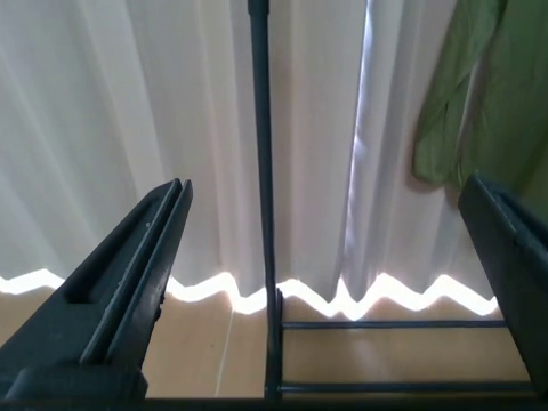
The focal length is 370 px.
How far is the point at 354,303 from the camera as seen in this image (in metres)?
1.028

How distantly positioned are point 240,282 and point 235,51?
2.032 ft

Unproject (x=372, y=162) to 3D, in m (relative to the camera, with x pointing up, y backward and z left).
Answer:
(0.088, -0.766, -0.204)

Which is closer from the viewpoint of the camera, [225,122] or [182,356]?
[225,122]

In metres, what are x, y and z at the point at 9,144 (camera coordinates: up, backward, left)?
(0.136, -0.873, 0.586)

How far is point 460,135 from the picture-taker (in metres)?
0.693

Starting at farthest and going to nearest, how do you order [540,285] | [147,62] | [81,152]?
1. [81,152]
2. [147,62]
3. [540,285]

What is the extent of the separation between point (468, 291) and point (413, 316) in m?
0.170

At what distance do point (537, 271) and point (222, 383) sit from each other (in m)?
0.899

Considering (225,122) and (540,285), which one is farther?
(225,122)

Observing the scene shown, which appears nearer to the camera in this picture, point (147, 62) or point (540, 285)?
point (540, 285)

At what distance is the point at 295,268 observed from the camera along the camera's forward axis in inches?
41.75

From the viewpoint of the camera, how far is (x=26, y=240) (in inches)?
42.72

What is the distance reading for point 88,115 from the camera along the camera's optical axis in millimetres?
817

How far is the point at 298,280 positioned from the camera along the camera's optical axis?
1083 millimetres

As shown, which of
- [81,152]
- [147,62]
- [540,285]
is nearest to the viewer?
[540,285]

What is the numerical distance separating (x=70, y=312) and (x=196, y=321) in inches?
39.38

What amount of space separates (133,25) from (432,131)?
577 millimetres

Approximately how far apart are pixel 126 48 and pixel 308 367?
787mm

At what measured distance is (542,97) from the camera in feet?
1.801

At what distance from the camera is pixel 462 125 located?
0.684 metres

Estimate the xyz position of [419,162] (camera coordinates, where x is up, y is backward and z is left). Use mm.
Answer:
(88, -760, -301)

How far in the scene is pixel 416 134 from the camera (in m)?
0.744
